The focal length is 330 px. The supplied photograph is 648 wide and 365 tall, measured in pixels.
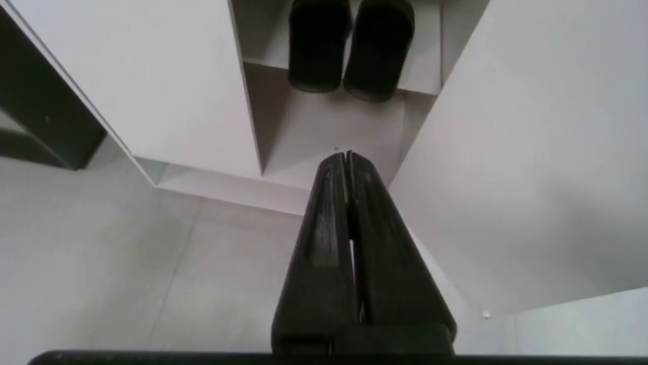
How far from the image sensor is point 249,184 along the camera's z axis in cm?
75.5

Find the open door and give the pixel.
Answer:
(536,152)

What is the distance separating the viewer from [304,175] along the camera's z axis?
67.2 cm
